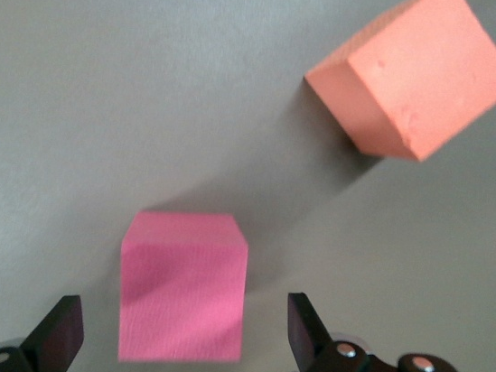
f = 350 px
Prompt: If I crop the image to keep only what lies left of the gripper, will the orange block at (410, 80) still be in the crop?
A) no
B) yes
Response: A

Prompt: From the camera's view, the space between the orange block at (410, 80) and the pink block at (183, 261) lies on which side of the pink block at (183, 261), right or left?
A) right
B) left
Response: A

